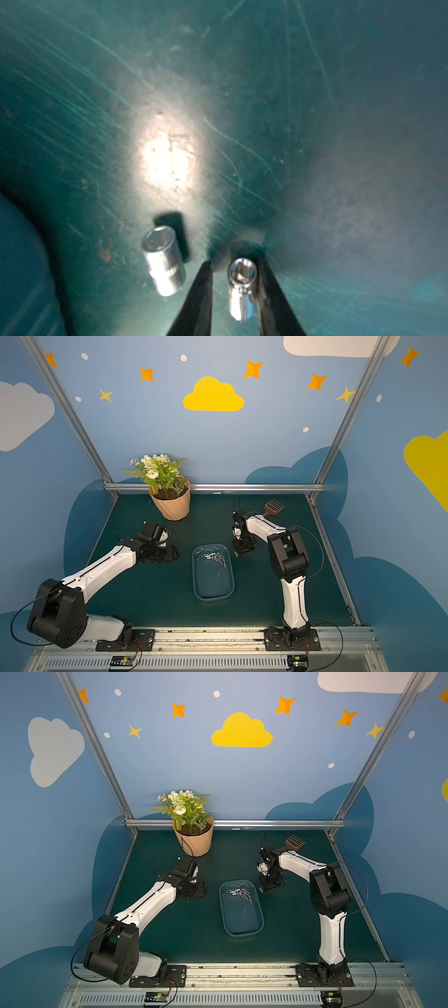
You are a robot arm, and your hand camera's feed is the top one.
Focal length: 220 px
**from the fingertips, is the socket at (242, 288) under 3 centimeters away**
Yes.

